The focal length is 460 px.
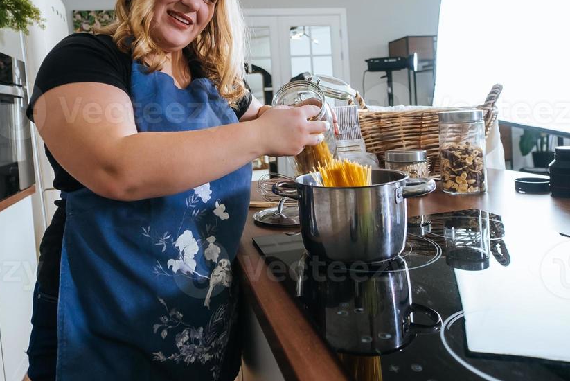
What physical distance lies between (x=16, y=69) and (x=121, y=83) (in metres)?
1.57

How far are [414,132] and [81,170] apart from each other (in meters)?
0.97

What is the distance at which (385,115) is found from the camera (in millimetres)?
1324

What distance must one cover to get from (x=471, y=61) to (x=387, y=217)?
3.30 m

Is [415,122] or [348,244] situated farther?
[415,122]

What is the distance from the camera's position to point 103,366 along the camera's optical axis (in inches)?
29.5

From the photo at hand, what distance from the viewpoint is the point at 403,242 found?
723mm

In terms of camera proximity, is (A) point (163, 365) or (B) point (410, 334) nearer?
(B) point (410, 334)

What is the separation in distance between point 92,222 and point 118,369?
238 millimetres

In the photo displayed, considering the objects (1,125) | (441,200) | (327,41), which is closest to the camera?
(441,200)

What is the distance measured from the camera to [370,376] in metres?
0.43

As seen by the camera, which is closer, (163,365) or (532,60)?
(163,365)

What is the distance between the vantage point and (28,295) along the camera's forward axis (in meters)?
2.02

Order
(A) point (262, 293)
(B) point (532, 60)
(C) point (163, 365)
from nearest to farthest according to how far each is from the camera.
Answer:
(A) point (262, 293) → (C) point (163, 365) → (B) point (532, 60)

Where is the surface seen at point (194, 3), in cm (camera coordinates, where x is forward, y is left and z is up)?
(84, 18, 36)

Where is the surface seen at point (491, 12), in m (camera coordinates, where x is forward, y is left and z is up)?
(3.38, -1.52, 1.33)

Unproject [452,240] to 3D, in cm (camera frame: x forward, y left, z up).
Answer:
(83, -28, -8)

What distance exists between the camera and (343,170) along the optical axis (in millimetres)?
747

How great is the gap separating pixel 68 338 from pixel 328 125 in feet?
1.82

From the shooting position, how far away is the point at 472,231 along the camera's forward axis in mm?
877

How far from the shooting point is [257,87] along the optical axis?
17.6 feet

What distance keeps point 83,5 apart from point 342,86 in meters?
4.42

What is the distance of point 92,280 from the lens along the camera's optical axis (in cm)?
74
